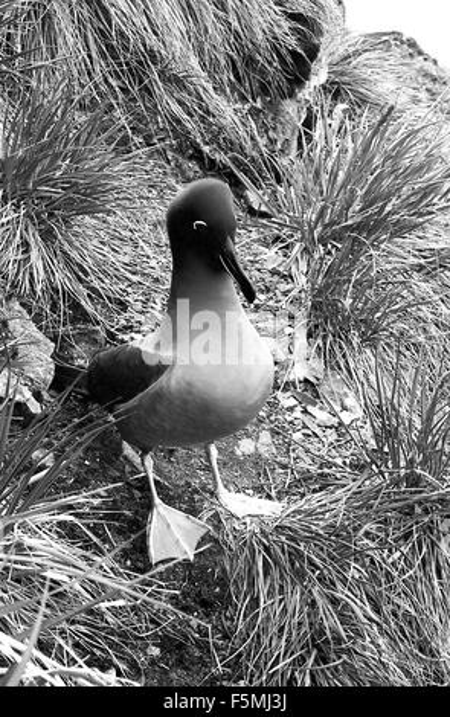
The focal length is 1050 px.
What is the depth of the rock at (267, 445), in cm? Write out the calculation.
Endpoints: (261, 431), (269, 457)
True size ≈ 10.6 cm
Size in pixels = √((269 − 261)² + (457 − 431)²) = 27 px
Depth = focal length × true size / size in pixels = 1050 × 10.6 / 27 = 412.2 cm
